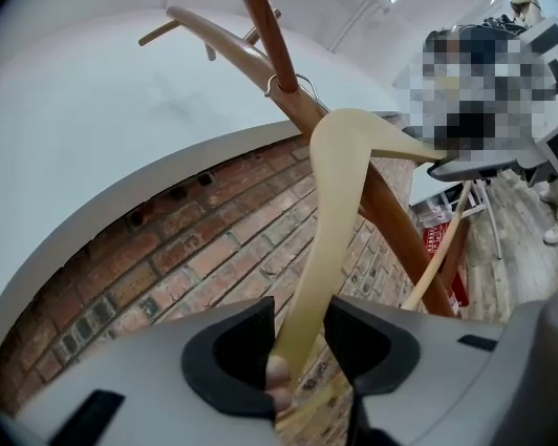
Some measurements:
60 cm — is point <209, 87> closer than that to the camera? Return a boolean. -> true
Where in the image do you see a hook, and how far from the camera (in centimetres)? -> <296, 85>, 12.6 cm
